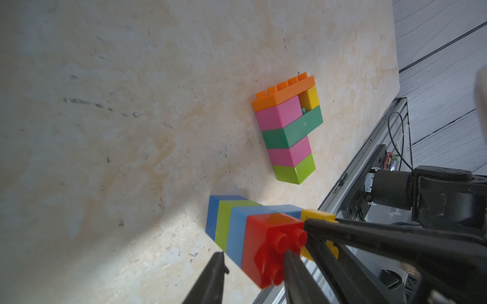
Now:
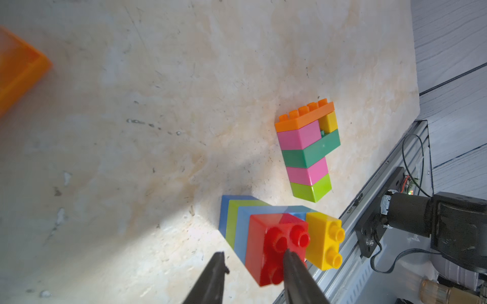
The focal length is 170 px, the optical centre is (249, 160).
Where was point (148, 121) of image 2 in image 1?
[94, 100]
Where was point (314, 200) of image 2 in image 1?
[298, 182]
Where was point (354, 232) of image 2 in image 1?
[340, 211]
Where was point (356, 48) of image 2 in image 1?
[336, 19]
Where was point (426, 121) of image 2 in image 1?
[405, 99]
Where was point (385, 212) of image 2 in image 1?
[369, 189]
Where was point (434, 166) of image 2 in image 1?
[413, 142]
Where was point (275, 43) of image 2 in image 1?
[247, 9]
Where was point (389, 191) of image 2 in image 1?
[373, 168]
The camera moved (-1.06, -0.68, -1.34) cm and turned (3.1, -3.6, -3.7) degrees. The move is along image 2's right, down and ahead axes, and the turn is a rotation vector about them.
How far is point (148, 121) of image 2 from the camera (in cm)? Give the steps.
In image 1: (94, 100)
Lens distortion: small
With the camera's turn undone = (94, 100) rotated by (-3.1, 3.6, 3.7) degrees = (119, 104)
Parallax in x = 119 − 148 = -29 px
Pixels from centre = 119 − 249 = -130 px
Depth = (focal length × move right − pixels from centre × move ahead) / parallax = (170 × (-1.06) − (-130) × (-1.34)) / (-29) = (-180.2 − 174.2) / (-29) = -354.4 / (-29) = 12.2 cm
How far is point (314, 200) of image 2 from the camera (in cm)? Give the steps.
In image 1: (298, 182)
Lens distortion: small
With the camera's turn undone = (298, 182) rotated by (-3.1, 3.6, 3.7) degrees = (308, 196)
Parallax in x = 308 − 314 = -6 px, too small to triangulate
Depth by eye ≈ 17.7 cm
